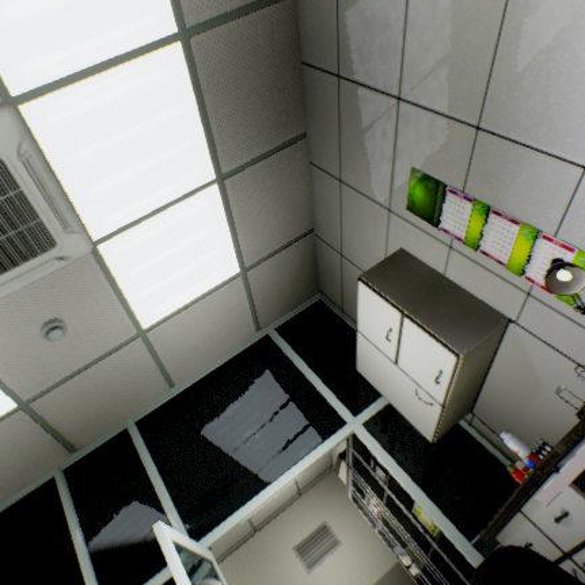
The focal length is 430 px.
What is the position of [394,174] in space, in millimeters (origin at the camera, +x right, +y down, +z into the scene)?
(634, -763, 2801)

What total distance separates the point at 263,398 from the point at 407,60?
118 inches

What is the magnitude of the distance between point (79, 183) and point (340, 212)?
79.3 inches

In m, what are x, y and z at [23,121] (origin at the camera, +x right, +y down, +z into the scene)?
(-1.39, -0.89, 2.02)

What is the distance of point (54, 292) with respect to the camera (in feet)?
8.94

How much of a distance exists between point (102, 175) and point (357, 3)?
1.74m

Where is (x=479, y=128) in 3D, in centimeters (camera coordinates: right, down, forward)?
(89, -80, 215)

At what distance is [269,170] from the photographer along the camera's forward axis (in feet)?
10.8

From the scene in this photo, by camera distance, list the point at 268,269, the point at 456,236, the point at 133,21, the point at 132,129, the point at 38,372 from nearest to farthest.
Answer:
the point at 133,21
the point at 132,129
the point at 456,236
the point at 38,372
the point at 268,269

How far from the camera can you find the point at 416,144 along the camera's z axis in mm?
2516

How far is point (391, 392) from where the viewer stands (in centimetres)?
362

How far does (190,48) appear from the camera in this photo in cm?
234

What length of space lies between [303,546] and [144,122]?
7945mm

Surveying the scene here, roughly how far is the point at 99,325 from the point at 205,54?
2.03m

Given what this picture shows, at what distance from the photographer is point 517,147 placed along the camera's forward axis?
2.06 metres

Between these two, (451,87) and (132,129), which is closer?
(451,87)

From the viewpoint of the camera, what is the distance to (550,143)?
194cm

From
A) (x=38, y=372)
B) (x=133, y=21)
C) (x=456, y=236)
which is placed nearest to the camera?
(x=133, y=21)

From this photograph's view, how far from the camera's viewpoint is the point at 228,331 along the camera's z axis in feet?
13.8

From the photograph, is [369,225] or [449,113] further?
[369,225]

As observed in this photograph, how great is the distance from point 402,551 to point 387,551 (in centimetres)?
306

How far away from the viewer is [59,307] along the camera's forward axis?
2.82 meters

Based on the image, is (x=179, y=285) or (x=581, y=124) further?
(x=179, y=285)
